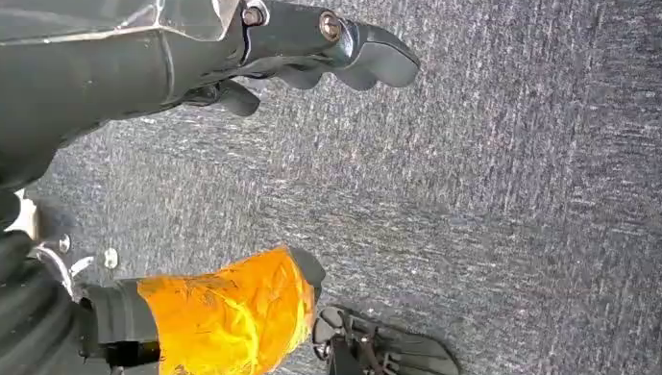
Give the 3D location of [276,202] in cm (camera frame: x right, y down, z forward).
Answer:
(-9.1, 2.5, 67.4)

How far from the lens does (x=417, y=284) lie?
0.562 m

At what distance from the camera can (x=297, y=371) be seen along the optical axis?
642 millimetres

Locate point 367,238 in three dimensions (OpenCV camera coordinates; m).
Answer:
(0.052, 0.075, 0.599)

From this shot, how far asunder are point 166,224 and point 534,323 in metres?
0.638

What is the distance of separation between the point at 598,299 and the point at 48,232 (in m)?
1.108

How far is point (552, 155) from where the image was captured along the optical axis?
50.4 cm

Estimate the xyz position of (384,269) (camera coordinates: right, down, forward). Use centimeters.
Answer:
(7.5, 11.6, 58.4)

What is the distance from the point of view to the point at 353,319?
593 millimetres

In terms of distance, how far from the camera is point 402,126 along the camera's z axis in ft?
1.929

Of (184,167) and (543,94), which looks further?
(184,167)

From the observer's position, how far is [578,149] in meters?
0.493

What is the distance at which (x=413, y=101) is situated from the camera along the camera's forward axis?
582 millimetres

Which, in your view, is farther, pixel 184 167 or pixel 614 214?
pixel 184 167

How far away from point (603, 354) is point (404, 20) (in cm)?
48.6

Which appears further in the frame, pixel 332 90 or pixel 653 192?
pixel 332 90

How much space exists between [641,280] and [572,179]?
129mm

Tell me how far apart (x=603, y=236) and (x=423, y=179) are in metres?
0.217

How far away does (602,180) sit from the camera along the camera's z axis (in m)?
0.480

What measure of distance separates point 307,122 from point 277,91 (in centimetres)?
8.2

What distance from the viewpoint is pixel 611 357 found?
0.463 metres
